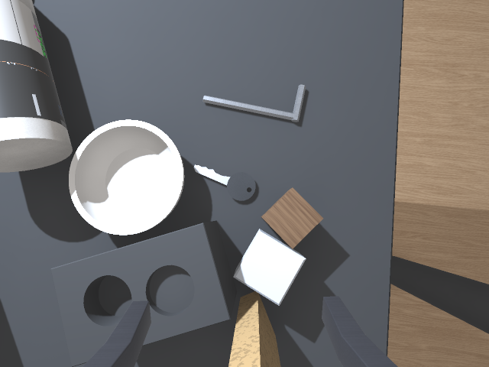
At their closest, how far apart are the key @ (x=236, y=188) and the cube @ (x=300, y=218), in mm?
17
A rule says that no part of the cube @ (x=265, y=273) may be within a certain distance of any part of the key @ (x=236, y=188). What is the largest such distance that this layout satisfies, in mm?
25
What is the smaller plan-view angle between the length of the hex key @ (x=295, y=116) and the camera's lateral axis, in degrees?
13
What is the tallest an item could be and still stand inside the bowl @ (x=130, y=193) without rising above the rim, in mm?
22
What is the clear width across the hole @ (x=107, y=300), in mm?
29
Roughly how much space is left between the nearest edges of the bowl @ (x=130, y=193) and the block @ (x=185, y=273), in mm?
7
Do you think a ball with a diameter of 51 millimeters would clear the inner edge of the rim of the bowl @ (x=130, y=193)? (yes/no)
yes
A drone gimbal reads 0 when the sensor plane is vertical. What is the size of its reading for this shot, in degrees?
84
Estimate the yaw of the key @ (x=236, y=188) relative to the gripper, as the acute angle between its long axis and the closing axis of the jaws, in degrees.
33
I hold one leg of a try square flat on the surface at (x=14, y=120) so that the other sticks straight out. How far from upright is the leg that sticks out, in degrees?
39
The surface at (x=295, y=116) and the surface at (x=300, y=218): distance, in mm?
86
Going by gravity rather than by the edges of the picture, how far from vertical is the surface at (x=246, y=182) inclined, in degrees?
90
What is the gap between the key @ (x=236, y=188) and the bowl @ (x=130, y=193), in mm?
12
